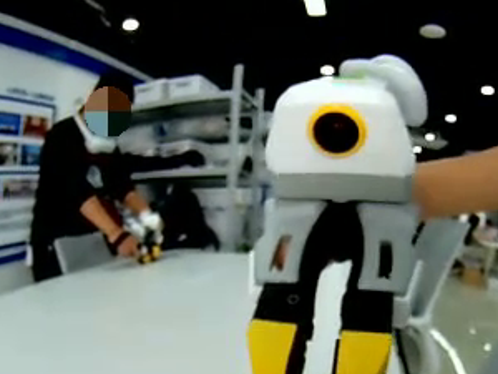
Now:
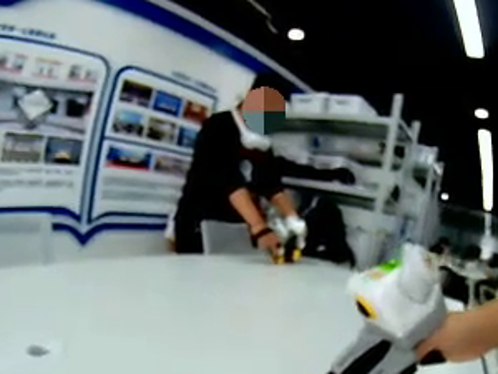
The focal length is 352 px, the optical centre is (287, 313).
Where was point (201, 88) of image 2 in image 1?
[39, 100]
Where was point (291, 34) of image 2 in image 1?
[125, 24]
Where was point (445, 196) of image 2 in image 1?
hidden
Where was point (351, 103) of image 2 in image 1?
[191, 84]
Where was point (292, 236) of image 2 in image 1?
[149, 233]
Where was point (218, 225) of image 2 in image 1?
[71, 240]
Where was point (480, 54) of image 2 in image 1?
[322, 10]
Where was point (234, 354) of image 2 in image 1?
out of view
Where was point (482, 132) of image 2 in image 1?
hidden
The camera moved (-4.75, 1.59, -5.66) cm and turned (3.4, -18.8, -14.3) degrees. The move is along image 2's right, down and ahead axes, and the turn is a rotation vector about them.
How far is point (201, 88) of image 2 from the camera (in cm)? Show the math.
In image 1: (39, 100)
Lens distortion: too large to triangulate
Depth ≈ 231.0 cm
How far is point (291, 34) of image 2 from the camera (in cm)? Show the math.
In image 1: (125, 24)
Lens distortion: too large to triangulate
Depth ≈ 231.1 cm
